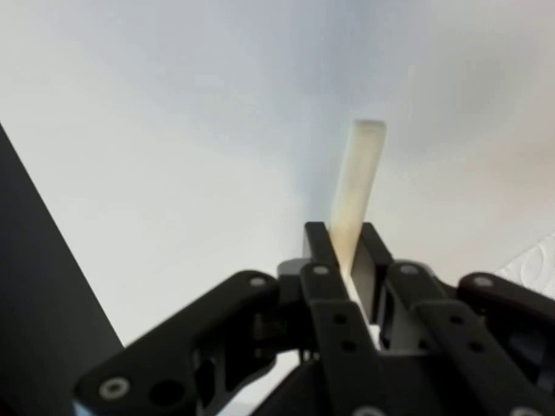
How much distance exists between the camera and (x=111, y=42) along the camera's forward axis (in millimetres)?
167

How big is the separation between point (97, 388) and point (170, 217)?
0.440 ft

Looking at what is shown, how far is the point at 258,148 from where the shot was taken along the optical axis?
18.8 centimetres

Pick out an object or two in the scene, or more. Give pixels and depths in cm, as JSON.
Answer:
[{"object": "slim cream-coloured spoon", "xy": [359, 181], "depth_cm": 18.3}]

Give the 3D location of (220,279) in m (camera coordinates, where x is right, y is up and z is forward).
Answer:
(-0.030, -0.038, 0.232)

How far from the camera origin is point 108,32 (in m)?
0.166

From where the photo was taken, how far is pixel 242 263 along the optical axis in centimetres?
22.4

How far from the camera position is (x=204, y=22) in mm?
162

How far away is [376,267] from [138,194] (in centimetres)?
11.9

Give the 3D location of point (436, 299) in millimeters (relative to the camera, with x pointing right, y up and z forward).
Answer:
(40, -23, 113)

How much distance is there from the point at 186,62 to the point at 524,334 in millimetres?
141

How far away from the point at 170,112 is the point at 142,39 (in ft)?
0.098

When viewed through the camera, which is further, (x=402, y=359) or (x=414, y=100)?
(x=414, y=100)

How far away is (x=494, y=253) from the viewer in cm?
21.1

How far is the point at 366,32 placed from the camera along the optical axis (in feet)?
0.527

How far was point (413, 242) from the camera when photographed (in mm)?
211

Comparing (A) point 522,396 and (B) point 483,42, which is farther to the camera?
(B) point 483,42
